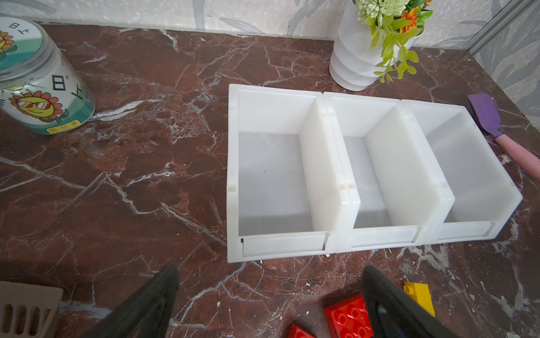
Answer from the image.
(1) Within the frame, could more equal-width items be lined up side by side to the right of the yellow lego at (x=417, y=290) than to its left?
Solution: no
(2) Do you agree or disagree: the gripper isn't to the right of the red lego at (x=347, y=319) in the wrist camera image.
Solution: agree
